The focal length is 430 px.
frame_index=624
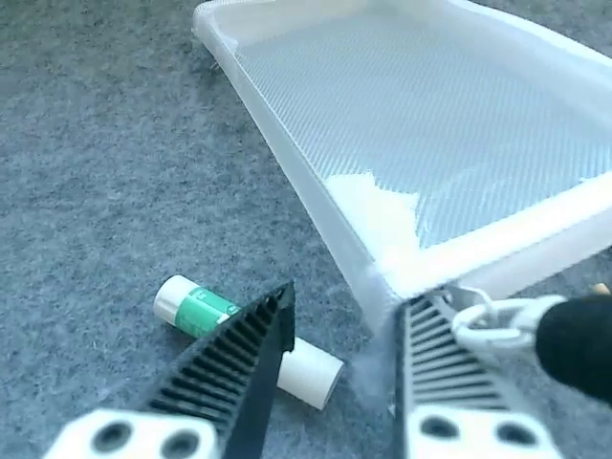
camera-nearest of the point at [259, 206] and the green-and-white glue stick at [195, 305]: green-and-white glue stick at [195, 305]
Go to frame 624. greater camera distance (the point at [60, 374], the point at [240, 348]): point at [60, 374]
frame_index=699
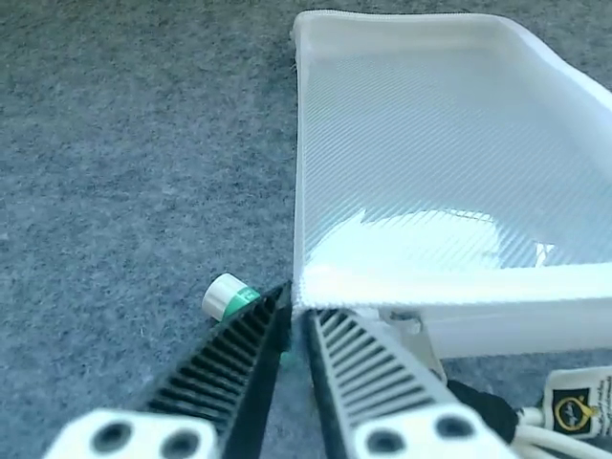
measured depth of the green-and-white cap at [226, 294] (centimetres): 19.4
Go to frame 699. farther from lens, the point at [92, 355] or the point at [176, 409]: point at [92, 355]
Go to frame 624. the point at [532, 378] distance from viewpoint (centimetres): 17.4
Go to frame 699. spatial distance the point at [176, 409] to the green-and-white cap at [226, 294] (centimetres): 11.1
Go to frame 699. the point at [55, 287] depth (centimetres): 21.9
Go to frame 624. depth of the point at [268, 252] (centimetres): 20.8
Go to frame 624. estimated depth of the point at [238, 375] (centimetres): 9.3
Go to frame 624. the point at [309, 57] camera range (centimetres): 25.6
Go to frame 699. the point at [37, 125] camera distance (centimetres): 27.2
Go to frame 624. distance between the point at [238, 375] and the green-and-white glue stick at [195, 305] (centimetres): 9.7
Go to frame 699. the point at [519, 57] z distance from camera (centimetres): 24.1
